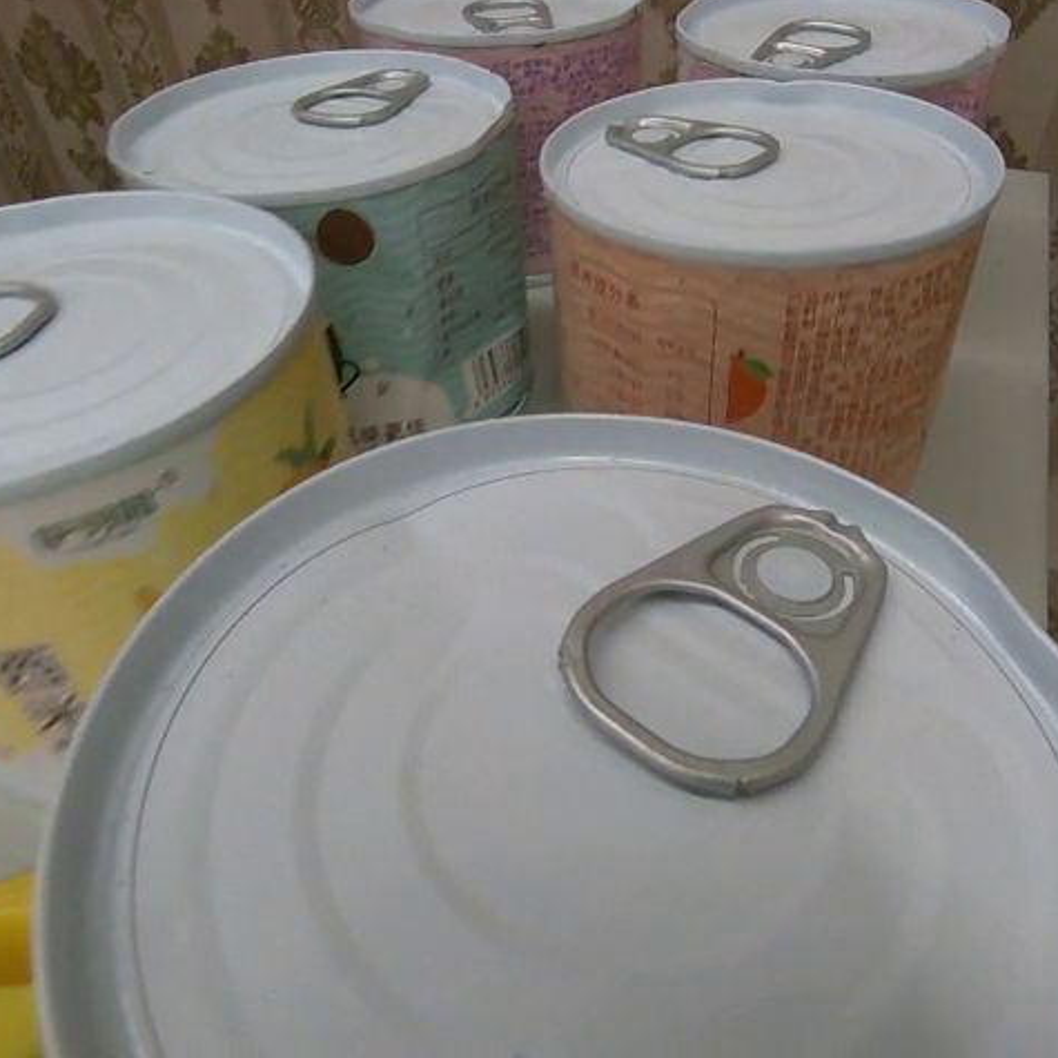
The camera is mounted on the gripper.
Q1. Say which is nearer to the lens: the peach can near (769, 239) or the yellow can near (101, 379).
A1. the yellow can

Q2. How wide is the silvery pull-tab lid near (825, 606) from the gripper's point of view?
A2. 1.8cm

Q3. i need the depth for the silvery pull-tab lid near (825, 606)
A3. 6.7cm

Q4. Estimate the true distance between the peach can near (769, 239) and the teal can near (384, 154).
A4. 7.1cm

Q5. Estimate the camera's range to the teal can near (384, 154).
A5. 15.2cm

